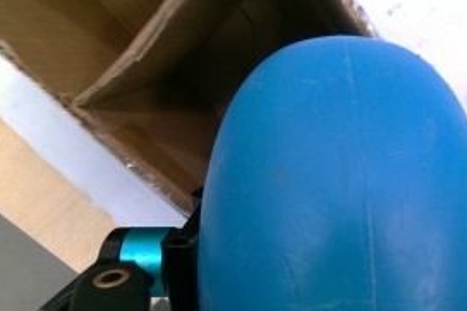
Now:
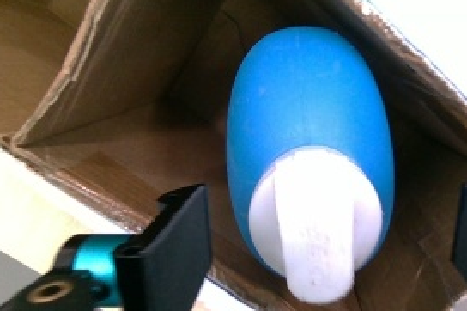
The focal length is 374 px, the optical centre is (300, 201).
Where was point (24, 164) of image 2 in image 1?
[79, 121]
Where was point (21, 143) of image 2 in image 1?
[81, 104]
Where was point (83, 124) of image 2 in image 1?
[118, 94]
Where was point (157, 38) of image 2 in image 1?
[191, 29]
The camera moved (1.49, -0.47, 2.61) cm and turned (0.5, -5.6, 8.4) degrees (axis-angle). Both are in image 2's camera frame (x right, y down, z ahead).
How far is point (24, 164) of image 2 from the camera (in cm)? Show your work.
Match in image 1: (79, 121)
Lens distortion: small
With the camera's turn undone = (79, 121) rotated by (-0.5, 5.6, -8.4) degrees = (118, 157)
Disparity in x = 118 − 24 = 94 px
Pixels from centre = 118 − 300 = -182 px
Depth = (focal length × move right − pixels from centre × move ahead) / disparity = (374 × 1.49 − (-182) × 2.61) / 94 = (557.26 − (-475.02)) / 94 = 1032.28 / 94 = 11.0 cm
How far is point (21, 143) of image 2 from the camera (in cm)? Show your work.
Match in image 1: (81, 104)
Lens distortion: small
With the camera's turn undone = (81, 104) rotated by (-0.5, 5.6, -8.4) degrees = (117, 141)
Disparity in x = 117 − 21 = 96 px
Pixels from centre = 117 − 300 = -183 px
Depth = (focal length × move right − pixels from centre × move ahead) / disparity = (374 × 1.49 − (-183) × 2.61) / 96 = (557.26 − (-477.63)) / 96 = 1034.89 / 96 = 10.8 cm
